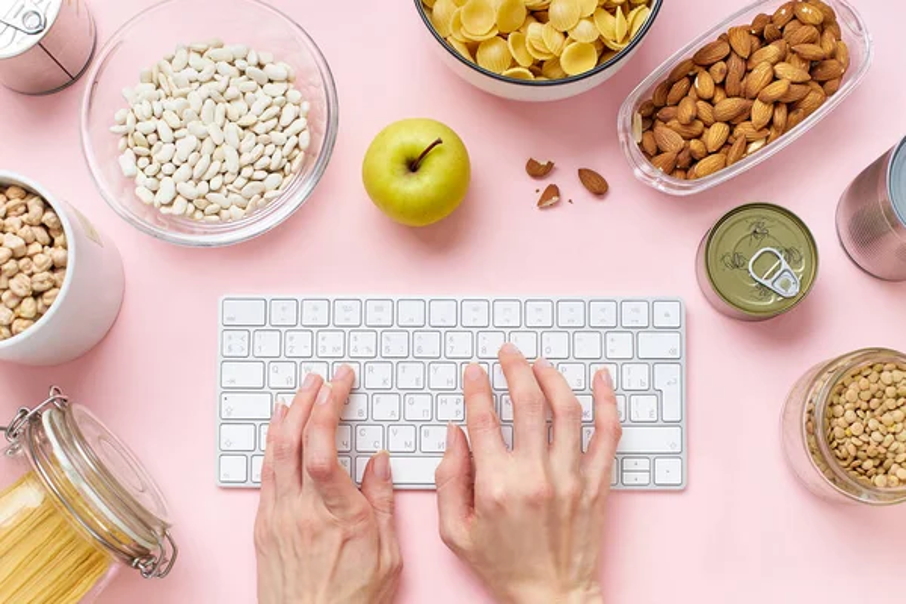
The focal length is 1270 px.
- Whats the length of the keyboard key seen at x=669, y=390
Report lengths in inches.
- about 1.3 inches
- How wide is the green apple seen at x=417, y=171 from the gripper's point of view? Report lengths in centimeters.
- about 6.1 centimeters
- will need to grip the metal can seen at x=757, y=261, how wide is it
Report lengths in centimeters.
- about 6.6 centimeters
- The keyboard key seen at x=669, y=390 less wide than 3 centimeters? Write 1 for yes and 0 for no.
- 1
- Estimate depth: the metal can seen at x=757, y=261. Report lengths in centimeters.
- about 72.6 centimeters
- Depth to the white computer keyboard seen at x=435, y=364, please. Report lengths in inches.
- about 29.7 inches
